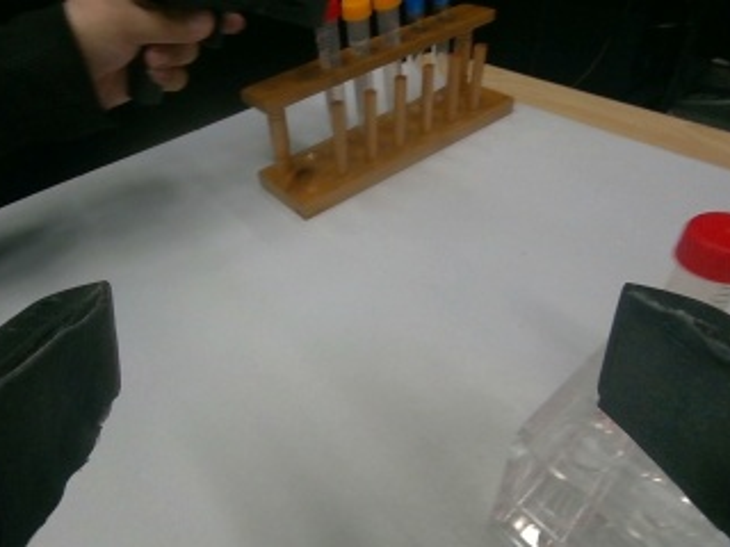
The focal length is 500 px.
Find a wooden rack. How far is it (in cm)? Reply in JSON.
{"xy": [313, 176], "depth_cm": 39.4}
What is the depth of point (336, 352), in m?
0.28
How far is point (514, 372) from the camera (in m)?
0.26
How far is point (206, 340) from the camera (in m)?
0.30
